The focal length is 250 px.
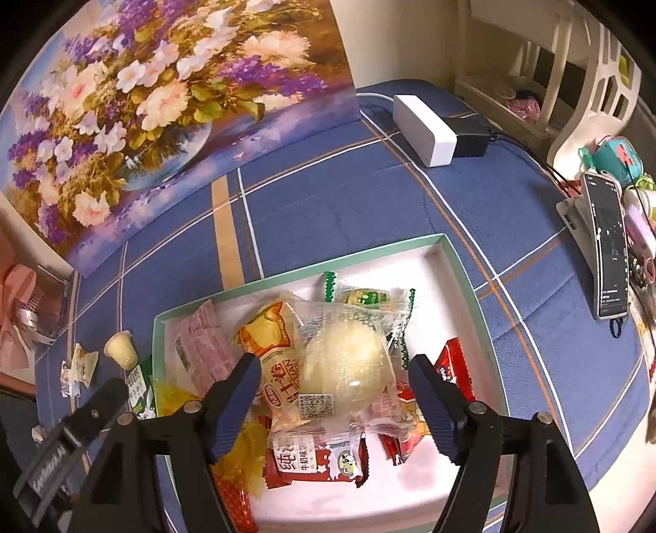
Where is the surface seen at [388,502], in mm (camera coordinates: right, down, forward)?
(45, 172, 145)

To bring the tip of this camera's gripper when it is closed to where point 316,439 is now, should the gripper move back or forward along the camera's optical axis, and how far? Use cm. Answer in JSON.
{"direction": "forward", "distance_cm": 2.4}

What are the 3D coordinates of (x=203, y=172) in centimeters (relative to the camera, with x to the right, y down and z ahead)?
(-18.2, -16.5, 29.6)

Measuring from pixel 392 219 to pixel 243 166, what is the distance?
0.738 feet

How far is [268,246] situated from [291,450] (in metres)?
0.19

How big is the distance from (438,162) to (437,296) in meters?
0.16

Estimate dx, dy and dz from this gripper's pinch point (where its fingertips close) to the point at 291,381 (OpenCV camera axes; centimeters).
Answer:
(-2.7, 2.4, 2.6)

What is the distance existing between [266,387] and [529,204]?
32.5 cm

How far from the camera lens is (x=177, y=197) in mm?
307

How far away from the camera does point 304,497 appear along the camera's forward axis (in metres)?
0.16

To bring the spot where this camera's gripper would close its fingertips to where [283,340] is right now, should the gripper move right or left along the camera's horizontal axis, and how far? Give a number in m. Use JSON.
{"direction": "left", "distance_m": 0.035}

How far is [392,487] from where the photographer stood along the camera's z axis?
150 mm

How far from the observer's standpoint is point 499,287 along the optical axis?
0.19m

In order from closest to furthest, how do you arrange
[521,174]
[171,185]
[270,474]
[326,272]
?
1. [270,474]
2. [326,272]
3. [521,174]
4. [171,185]

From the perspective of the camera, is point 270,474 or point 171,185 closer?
point 270,474

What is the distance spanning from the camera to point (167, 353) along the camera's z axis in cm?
21.4

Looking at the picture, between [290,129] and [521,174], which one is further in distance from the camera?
[290,129]

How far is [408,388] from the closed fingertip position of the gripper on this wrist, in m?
0.05

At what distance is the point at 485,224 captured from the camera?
216 mm

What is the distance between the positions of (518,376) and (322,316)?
0.575 feet

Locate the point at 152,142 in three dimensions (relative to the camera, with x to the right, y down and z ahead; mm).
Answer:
(-237, -193, 227)

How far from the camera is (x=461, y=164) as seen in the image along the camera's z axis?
0.25 meters

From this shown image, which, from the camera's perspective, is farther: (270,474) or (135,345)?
(135,345)

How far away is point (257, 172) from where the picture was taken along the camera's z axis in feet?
0.98

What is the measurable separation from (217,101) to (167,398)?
331mm

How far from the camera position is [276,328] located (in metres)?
0.17

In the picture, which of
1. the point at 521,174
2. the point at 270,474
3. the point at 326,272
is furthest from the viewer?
the point at 521,174
